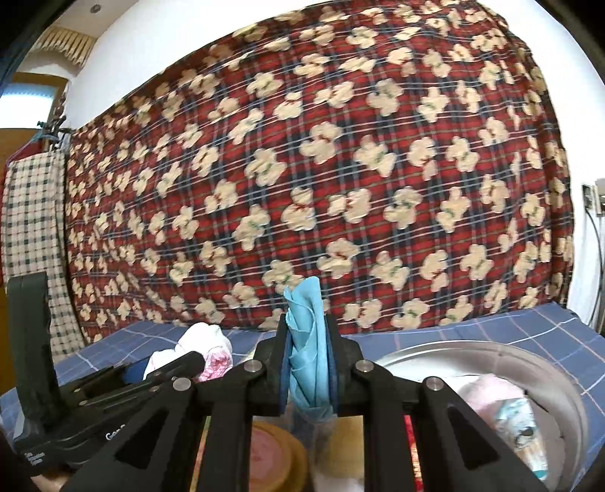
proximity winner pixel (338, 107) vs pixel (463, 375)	Pixel (463, 375)
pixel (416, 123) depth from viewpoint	34.1 centimeters
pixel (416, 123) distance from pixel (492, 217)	23.4 centimeters
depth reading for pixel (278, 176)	39.3 centimeters
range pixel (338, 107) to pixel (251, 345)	47.5 centimeters
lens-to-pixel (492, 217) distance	33.9 centimeters
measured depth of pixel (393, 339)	39.3 centimeters
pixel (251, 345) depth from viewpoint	42.7 centimeters
